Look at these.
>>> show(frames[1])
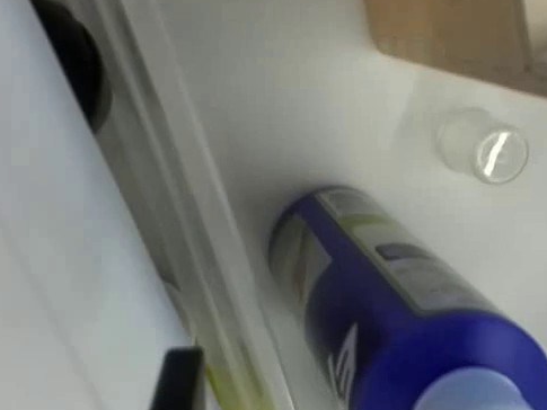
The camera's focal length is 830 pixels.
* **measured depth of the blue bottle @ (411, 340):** 0.207 m
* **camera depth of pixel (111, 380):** 0.196 m
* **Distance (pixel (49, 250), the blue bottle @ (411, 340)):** 0.091 m
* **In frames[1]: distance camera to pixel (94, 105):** 0.270 m
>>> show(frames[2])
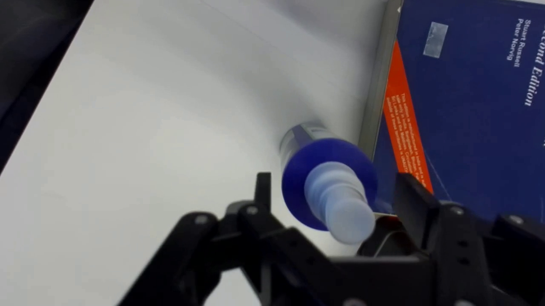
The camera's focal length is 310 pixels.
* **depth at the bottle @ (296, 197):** 0.171 m
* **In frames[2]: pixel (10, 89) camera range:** 0.560 m
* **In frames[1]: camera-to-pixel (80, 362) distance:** 0.195 m
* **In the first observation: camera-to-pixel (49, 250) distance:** 0.187 m
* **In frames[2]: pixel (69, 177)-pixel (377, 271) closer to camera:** pixel (377, 271)
